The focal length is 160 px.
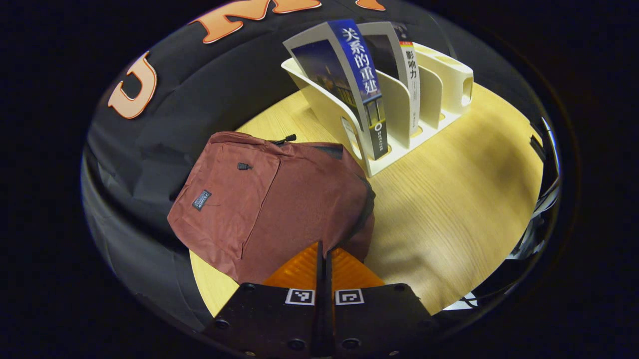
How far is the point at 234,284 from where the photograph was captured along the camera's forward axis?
22.3 cm

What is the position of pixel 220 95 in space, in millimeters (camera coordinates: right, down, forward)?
(-318, -320, 373)

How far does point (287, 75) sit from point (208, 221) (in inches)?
21.40

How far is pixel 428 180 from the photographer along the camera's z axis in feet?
0.629

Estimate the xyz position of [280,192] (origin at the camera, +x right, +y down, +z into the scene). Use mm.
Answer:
(-56, 16, 228)

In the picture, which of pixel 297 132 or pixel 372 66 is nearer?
pixel 372 66

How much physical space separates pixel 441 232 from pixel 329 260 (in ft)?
0.514

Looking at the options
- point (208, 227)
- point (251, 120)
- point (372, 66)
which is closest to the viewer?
point (372, 66)

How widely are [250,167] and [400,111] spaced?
0.857 feet

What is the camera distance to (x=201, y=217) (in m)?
0.247

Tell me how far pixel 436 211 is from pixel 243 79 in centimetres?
60.7

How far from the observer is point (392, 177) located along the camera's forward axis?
216mm

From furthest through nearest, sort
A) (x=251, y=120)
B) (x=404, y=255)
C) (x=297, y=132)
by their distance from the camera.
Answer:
(x=251, y=120) > (x=297, y=132) > (x=404, y=255)

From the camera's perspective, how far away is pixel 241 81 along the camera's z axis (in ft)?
1.204

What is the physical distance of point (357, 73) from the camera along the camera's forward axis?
0.382 ft

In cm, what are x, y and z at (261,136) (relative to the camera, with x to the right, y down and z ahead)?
(-17.3, -16.0, 44.5)

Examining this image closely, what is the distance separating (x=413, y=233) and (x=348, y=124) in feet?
0.560

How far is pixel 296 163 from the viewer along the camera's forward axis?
0.771 ft

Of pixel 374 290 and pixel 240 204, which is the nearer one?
pixel 374 290

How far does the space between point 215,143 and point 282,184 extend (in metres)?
0.235

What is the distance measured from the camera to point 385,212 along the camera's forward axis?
0.646 feet

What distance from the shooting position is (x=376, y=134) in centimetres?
19.6

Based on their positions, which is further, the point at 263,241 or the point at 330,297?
the point at 263,241
